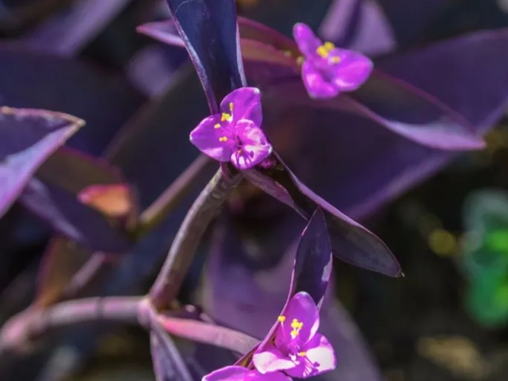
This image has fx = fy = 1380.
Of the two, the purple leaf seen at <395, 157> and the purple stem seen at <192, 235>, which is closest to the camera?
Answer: the purple stem
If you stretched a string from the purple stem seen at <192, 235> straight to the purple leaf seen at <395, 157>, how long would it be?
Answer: 8 centimeters
